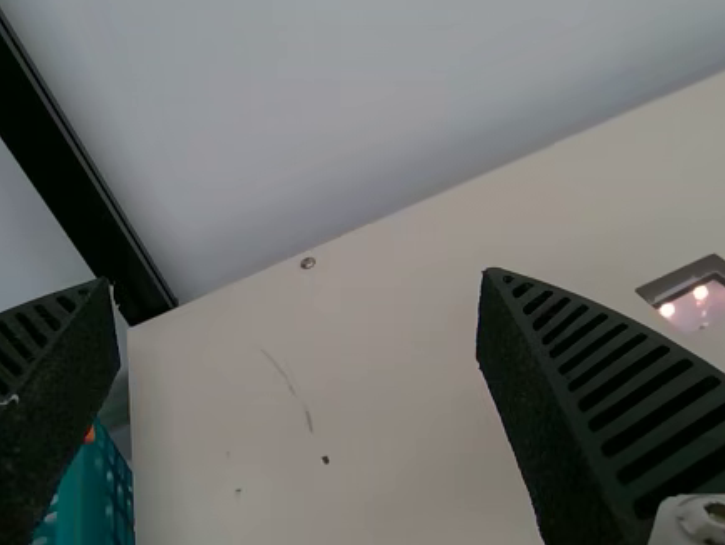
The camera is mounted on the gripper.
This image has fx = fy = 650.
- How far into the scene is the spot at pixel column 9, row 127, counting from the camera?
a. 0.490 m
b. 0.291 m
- a
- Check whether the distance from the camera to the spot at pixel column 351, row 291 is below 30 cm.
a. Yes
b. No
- b
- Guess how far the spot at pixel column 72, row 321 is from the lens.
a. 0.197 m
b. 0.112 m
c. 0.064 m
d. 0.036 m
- b
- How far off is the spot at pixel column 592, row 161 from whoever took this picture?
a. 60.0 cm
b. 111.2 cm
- a
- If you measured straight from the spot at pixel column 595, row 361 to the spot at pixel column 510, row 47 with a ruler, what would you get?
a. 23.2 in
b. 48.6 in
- a
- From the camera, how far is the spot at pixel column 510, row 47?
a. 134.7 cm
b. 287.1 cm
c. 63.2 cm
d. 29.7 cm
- c
